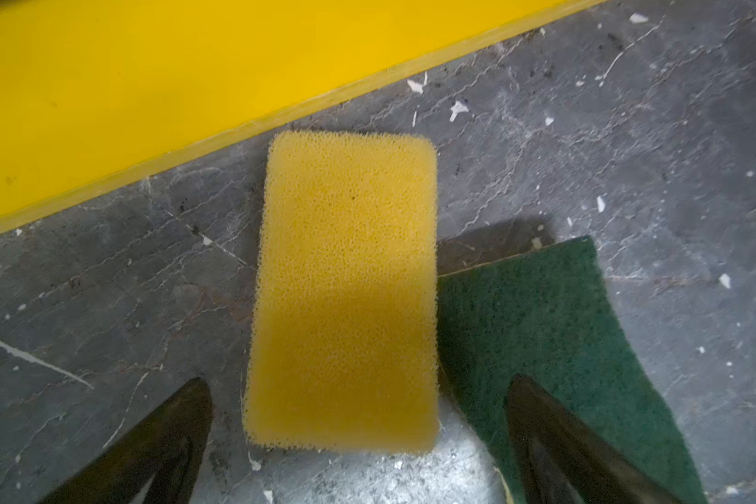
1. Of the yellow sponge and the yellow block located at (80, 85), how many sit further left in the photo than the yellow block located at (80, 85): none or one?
None.
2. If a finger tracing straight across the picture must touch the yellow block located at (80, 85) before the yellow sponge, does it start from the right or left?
Left.
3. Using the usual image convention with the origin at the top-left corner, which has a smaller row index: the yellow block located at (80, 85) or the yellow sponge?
The yellow block.
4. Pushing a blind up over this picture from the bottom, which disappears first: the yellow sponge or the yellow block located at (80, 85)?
The yellow sponge.
